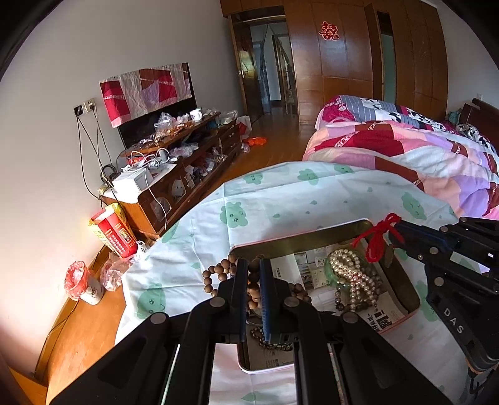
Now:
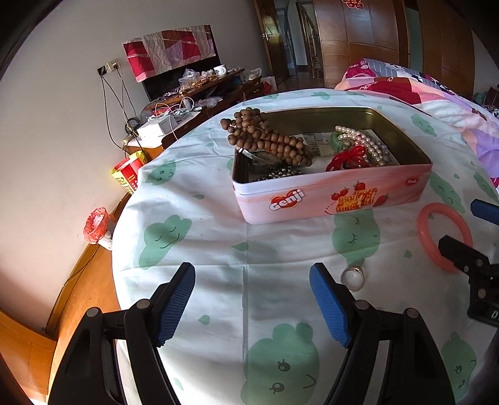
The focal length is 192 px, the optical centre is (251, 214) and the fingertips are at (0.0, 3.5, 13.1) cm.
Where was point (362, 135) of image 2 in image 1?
[358, 273]
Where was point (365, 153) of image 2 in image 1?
[360, 293]
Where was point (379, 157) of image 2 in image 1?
[372, 294]
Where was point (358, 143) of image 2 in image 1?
[354, 283]
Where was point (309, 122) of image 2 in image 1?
[301, 240]
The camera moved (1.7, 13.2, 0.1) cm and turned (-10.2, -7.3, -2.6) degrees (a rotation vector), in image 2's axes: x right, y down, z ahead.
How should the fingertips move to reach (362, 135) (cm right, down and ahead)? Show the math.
Same point in image 1: (358, 273)
Lens distortion: too large to triangulate
Estimated depth ≈ 18.1 cm
Right of the camera ≈ 12.8 cm
Down from the camera ≈ -9.1 cm
From the fingertips = (right, down, depth) - fingertips = (12.8, -9.1, 18.1) - (0.0, 3.5, 13.1) = (12.8, -12.6, 5.0) cm
Is that point where the fingertips would close? no
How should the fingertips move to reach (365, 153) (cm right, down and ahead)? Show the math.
Same point in image 1: (360, 293)
Lens distortion: too large to triangulate
Estimated depth ≈ 16.9 cm
Right of the camera ≈ 11.9 cm
Down from the camera ≈ -6.5 cm
From the fingertips = (right, down, depth) - fingertips = (11.9, -6.5, 16.9) - (0.0, 3.5, 13.1) = (11.9, -10.0, 3.8) cm
Is that point where the fingertips would close? no
